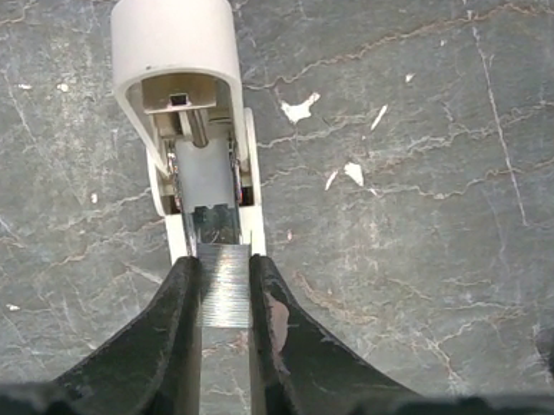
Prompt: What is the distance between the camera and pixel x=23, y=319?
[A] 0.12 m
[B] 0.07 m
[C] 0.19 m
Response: C

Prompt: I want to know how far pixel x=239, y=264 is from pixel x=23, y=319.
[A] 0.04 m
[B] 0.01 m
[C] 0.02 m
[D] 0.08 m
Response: D

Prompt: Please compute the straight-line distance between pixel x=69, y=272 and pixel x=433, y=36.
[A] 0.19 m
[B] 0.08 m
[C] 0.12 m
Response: C

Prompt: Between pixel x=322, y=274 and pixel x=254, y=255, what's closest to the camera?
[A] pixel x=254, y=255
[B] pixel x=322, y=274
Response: A

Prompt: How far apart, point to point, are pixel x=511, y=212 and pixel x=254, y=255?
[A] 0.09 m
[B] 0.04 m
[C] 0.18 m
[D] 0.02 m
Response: A

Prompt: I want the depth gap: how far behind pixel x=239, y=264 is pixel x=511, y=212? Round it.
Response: 0.04 m.

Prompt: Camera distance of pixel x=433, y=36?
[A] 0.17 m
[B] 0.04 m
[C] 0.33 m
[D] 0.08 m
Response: A

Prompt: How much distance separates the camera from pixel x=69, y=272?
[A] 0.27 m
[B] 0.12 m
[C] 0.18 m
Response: C

